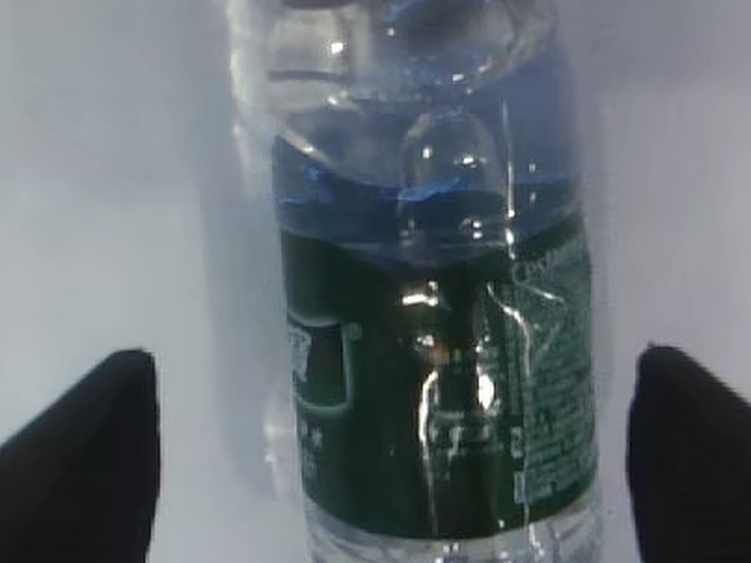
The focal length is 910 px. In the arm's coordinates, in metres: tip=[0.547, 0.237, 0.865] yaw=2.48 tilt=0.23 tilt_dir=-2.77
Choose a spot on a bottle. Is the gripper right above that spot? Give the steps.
Bottle: at (425, 174)
Going straight down, the gripper lands at: (364, 315)
Error right in the image ≈ 0.011 m
Error up in the image ≈ 0.025 m
Image right, in the arm's axes = (cos(yaw), sin(yaw)) = (cos(2.48), sin(2.48)) = (-0.789, 0.614)
Image up, in the arm's axes = (-sin(yaw), cos(yaw)) = (-0.614, -0.789)
Move = error right · image right + error up · image up = 0.011 · (-0.789, 0.614) + 0.025 · (-0.614, -0.789) = (-0.024, -0.013) m
Goal = tip + move = (0.547, 0.237) + (-0.024, -0.013) = (0.523, 0.224) m
Distance to move = √((-0.024)² + (-0.013)²) = 0.027 m
Lined up (within 0.02 m)? 0.027 ≥ 0.02, so no
